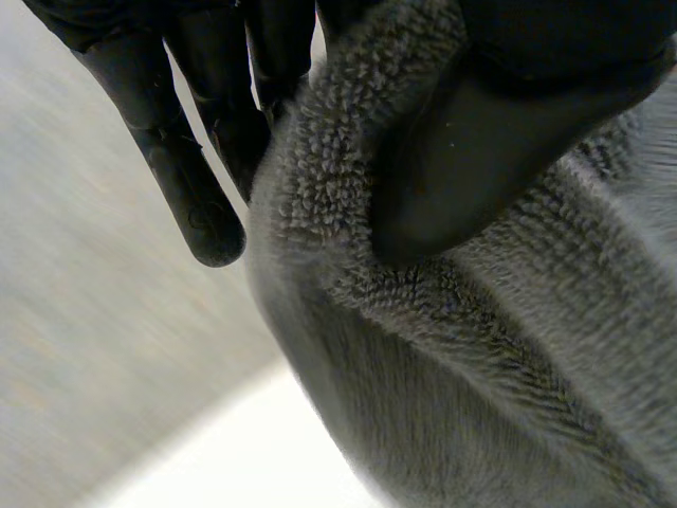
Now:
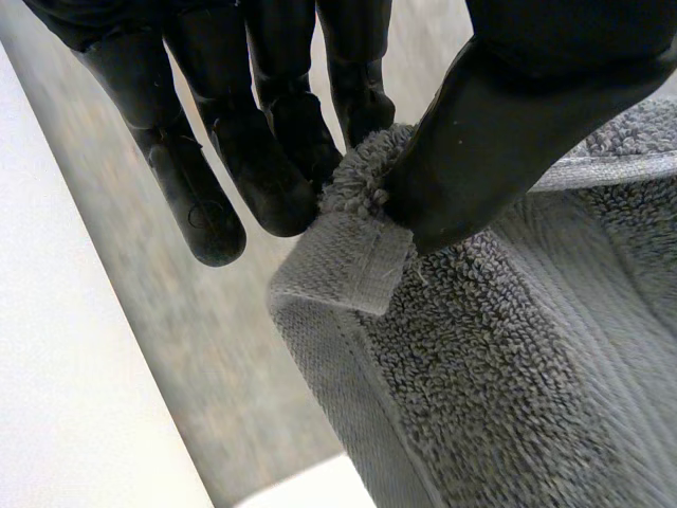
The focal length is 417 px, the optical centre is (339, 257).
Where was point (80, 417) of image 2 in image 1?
out of view
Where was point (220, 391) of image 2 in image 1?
out of view
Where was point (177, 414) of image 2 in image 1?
out of view
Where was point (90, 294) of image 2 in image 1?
out of view
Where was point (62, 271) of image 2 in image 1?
out of view
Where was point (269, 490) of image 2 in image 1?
out of view
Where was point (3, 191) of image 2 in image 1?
out of view
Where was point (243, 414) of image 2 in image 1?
out of view
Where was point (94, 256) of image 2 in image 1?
out of view
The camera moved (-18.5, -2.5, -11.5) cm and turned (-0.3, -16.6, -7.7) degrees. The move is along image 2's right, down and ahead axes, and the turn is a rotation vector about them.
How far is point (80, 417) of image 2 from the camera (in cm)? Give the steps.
Same point in image 1: out of view, so can't triangulate
Depth by eye ≈ 43.1 cm
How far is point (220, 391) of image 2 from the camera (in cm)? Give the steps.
Same point in image 1: out of view, so can't triangulate
Depth by eye ≈ 64.5 cm
